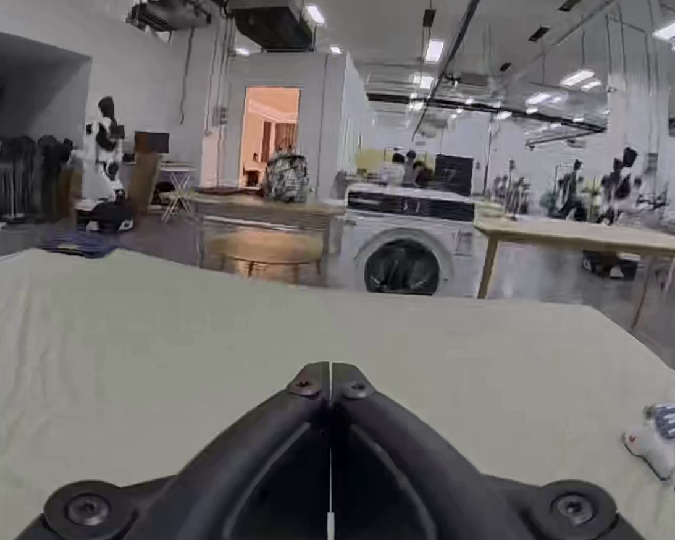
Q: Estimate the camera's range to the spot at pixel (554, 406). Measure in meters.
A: 0.552 meters.
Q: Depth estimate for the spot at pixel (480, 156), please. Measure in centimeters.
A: 741.1 centimeters.
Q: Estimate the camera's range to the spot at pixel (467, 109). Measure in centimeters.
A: 723.9 centimeters.
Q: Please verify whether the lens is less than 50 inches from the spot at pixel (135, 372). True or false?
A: True.
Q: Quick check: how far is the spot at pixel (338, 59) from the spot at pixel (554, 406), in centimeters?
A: 674.9 centimeters.
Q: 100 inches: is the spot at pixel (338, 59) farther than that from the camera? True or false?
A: True.
